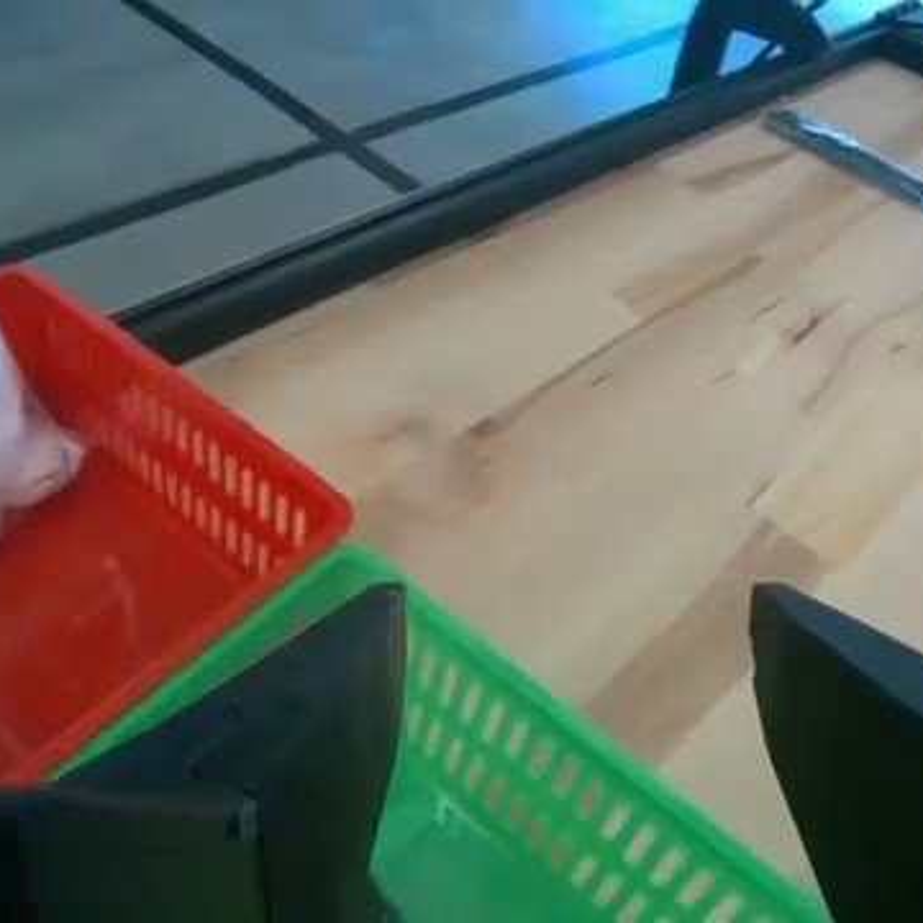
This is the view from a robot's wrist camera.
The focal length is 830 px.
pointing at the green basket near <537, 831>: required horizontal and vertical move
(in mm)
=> Left: 5 mm, down: 96 mm.
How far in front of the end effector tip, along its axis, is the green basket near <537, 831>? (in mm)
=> ~62 mm.
